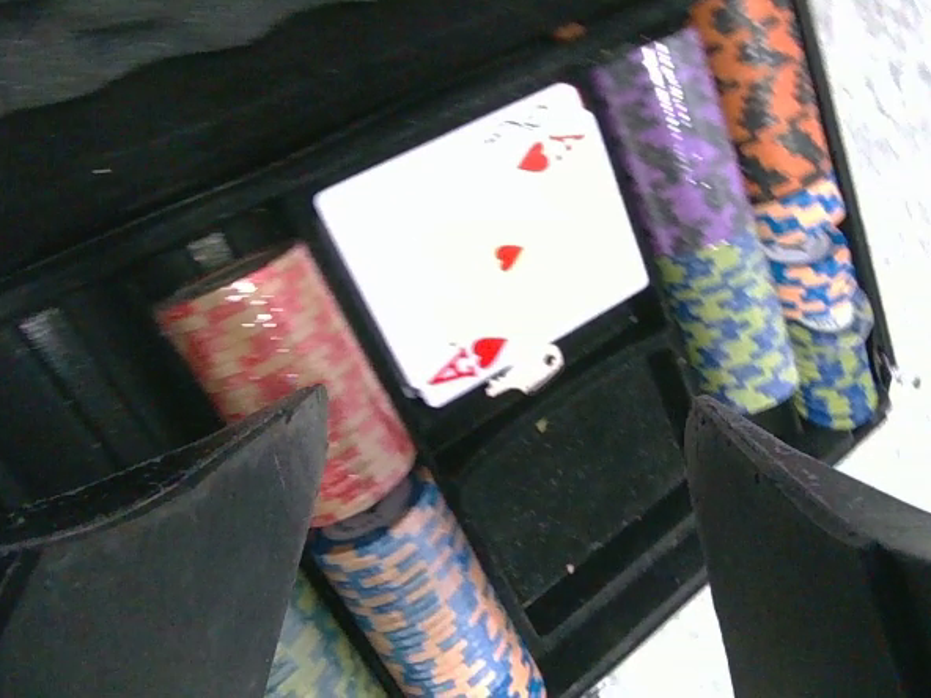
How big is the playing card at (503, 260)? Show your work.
Physical size ≈ 7.2 cm
Endpoints: (442, 137), (546, 345)
Size in the image = √((546 − 442)² + (345 − 137)²) = 233 px
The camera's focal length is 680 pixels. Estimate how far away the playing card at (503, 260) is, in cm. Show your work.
Depth = focal length × physical size / size in the image = 680 × 7.2 / 233 = 21.0 cm
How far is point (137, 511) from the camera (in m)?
0.080
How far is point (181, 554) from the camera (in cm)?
8.8
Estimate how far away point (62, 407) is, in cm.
17.2
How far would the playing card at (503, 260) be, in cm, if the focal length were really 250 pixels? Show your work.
Depth = focal length × physical size / size in the image = 250 × 7.2 / 233 = 7.7 cm
